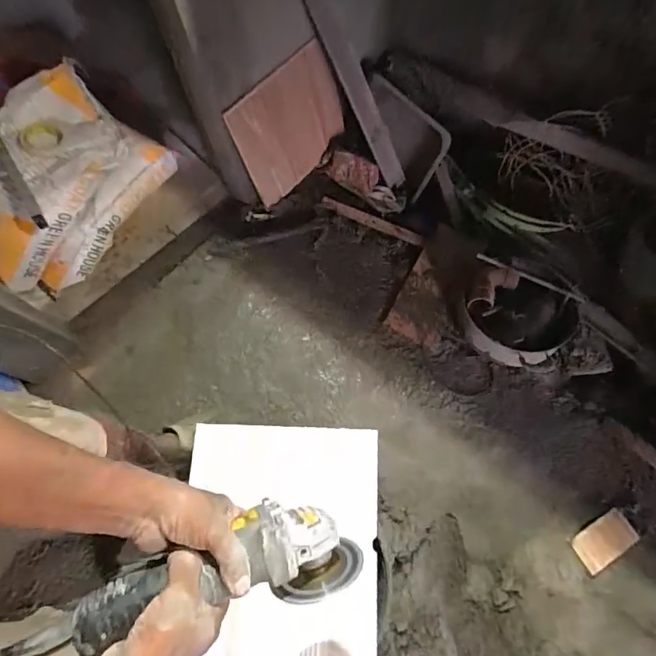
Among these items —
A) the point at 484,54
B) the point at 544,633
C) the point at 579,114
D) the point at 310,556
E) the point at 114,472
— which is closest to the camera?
the point at 114,472

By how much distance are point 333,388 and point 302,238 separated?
0.462 metres

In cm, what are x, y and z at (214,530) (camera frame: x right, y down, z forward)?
(-10.7, 19.0, 43.1)

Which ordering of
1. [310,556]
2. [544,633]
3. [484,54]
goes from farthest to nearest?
[484,54]
[544,633]
[310,556]

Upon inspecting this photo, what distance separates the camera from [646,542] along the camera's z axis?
3.373ft

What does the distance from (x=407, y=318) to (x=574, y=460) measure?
0.555 m

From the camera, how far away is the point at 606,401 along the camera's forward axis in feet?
3.851

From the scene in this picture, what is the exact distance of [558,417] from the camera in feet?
3.912

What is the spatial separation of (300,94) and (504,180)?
2.130 feet

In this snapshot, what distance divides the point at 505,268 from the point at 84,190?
3.697 ft

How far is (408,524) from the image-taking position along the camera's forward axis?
101.8 centimetres

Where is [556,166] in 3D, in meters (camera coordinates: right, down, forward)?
(0.627, -0.443, 1.206)

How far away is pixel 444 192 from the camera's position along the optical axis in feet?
4.674

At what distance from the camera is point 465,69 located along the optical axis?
1.293 metres

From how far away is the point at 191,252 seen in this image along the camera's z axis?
1.366m

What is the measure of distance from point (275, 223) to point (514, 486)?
99.4 cm

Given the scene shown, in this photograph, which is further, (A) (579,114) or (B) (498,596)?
(A) (579,114)

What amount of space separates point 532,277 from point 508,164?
1.158 ft

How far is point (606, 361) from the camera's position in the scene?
1170mm

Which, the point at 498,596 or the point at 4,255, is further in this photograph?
the point at 4,255

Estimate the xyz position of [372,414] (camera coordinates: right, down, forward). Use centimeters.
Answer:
(11.3, 22.1, 115.6)

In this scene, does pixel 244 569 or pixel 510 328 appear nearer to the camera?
pixel 244 569

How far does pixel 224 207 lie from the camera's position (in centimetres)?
140.4
